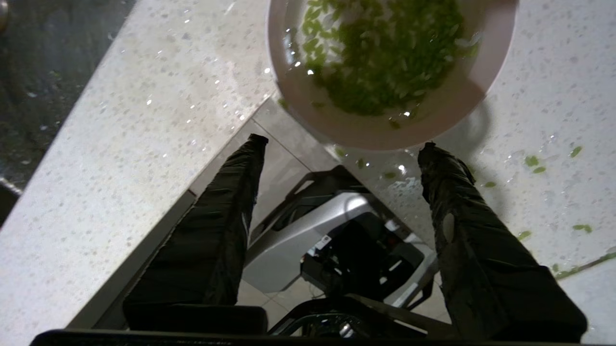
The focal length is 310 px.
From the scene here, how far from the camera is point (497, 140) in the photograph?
0.708ft

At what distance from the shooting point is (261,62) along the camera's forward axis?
20.4 centimetres

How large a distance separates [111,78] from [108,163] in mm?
66

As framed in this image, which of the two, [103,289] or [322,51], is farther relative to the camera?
[103,289]

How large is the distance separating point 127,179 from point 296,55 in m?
0.164

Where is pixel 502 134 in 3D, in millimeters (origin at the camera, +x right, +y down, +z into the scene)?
(131, -29, 214)

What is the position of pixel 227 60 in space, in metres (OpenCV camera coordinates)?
(-0.054, -0.077, 0.205)

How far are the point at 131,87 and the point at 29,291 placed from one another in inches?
9.67

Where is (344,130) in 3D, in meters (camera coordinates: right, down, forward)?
(0.022, -0.030, 0.201)

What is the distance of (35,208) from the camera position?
264 mm

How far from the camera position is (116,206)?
0.845ft

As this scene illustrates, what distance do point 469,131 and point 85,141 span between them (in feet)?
0.921

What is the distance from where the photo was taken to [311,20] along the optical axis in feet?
0.626

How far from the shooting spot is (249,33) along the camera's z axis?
0.197 meters

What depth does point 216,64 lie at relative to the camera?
8.10 inches

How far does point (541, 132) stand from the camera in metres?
0.212

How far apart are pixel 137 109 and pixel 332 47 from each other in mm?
144

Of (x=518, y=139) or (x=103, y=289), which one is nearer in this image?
(x=518, y=139)

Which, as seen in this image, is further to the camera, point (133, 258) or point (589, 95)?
point (133, 258)

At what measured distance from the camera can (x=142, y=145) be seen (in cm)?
23.3

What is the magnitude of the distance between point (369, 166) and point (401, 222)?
0.055 m
